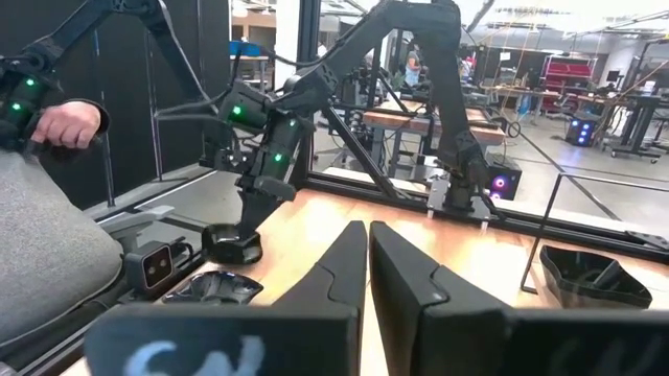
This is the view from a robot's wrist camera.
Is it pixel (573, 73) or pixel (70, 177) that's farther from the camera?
pixel (573, 73)
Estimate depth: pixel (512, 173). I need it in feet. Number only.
8.0
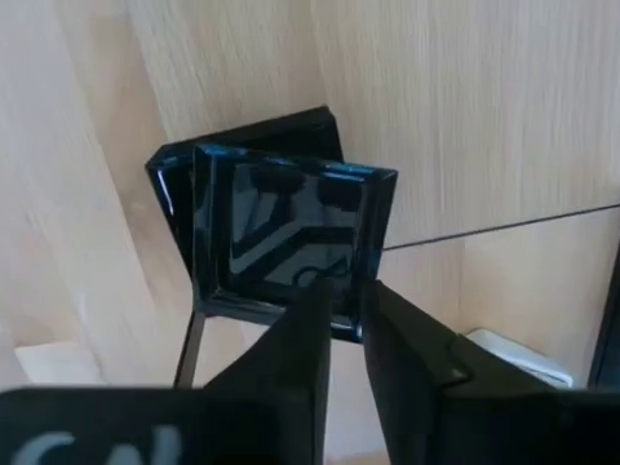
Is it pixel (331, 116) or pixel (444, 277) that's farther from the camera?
pixel (444, 277)
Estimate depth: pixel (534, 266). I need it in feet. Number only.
0.9
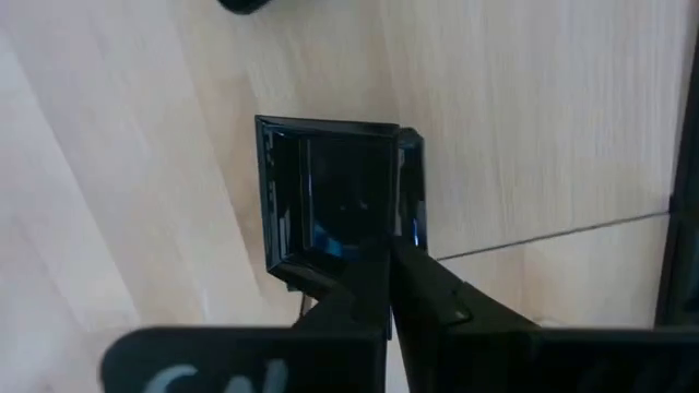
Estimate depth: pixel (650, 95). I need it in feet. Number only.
0.7
